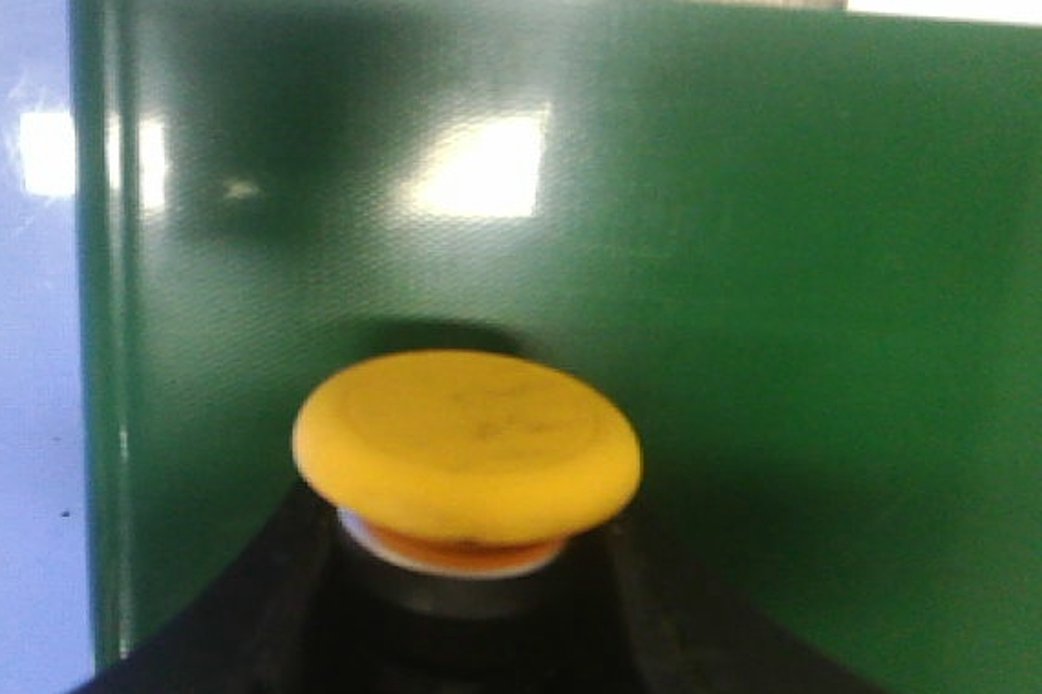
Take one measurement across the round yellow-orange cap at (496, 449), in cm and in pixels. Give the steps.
Actual span ≈ 4.1 cm
Edge pixels: (293, 435), (641, 459)
Span in the image = √((641 − 293)² + (459 − 435)²) = 349 px
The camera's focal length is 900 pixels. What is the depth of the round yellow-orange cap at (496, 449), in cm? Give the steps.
Depth = focal length × actual span / span in the image = 900 × 4.1 / 349 = 10.6 cm
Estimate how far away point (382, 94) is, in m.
0.114
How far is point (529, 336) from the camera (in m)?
0.124
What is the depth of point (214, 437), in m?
0.124
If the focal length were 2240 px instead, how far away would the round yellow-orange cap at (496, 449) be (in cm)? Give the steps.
Depth = focal length × actual span / span in the image = 2240 × 4.1 / 349 = 26.3 cm
